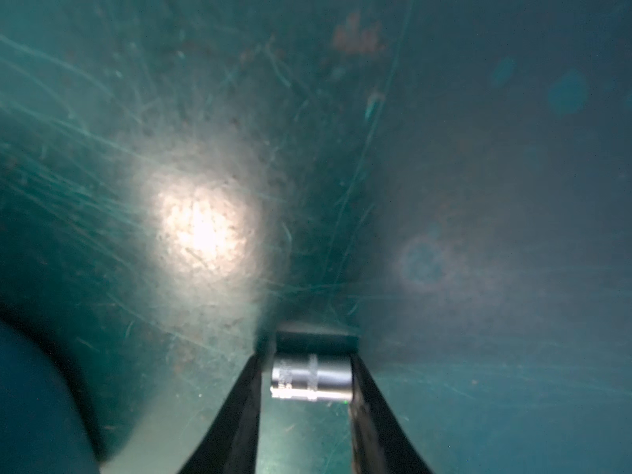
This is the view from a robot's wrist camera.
1. How far away from the viewer does the socket at [311, 376] sit?
Options: 58 millimeters | 124 millimeters | 40 millimeters | 85 millimeters
85 millimeters
2. Give me the range from the camera to the point at [358, 226].
Options: 105 millimeters | 72 millimeters | 50 millimeters
72 millimeters
3. Any idea how far the socket at [311, 376] is from the point at [48, 131]?
Options: 94 millimeters | 64 millimeters
94 millimeters
4. How far are the point at [358, 226] and the point at [575, 142] from each other?
Options: 229 millimeters | 51 millimeters | 138 millimeters | 84 millimeters
51 millimeters
